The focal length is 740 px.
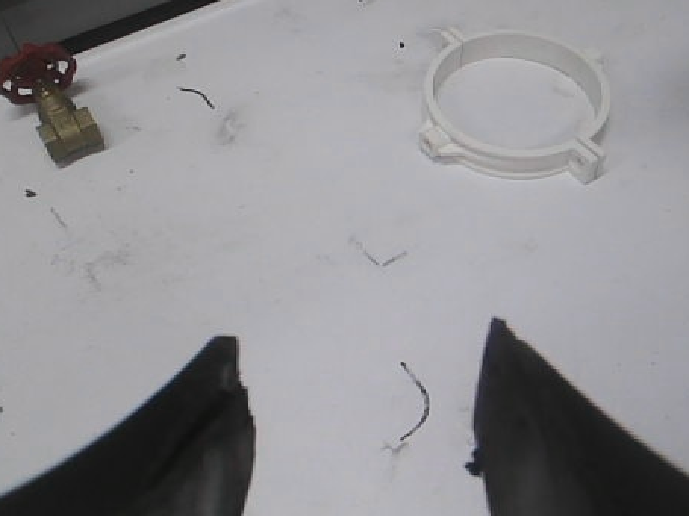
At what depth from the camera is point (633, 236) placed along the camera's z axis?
42.6 cm

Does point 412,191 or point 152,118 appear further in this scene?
point 152,118

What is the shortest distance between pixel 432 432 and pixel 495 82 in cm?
25.8

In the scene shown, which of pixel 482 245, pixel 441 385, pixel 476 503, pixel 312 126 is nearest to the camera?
pixel 476 503

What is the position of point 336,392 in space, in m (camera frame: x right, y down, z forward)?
(-0.004, 0.068, 0.379)

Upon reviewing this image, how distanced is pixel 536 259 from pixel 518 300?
0.030 m

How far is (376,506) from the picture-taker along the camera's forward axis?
0.347 meters

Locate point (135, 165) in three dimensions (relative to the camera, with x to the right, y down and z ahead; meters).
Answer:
(-0.133, -0.059, 0.475)

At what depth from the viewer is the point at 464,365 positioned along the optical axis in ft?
1.262

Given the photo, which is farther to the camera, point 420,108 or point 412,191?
point 420,108

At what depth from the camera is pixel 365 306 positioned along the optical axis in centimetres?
40.8

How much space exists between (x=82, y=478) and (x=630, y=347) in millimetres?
354

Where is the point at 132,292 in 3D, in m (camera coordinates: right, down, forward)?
(-0.118, 0.019, 0.420)

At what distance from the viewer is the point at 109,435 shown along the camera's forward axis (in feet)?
0.294

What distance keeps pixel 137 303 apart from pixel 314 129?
0.162 metres

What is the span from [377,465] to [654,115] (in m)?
0.296

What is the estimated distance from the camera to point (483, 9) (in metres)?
0.554

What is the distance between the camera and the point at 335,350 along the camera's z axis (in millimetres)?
393

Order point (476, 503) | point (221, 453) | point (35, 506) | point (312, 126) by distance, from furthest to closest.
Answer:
point (312, 126), point (476, 503), point (221, 453), point (35, 506)

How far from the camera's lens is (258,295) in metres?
0.415

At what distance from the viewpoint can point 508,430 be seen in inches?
4.31

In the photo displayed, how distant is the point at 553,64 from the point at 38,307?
0.367 m

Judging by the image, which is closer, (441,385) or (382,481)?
(382,481)
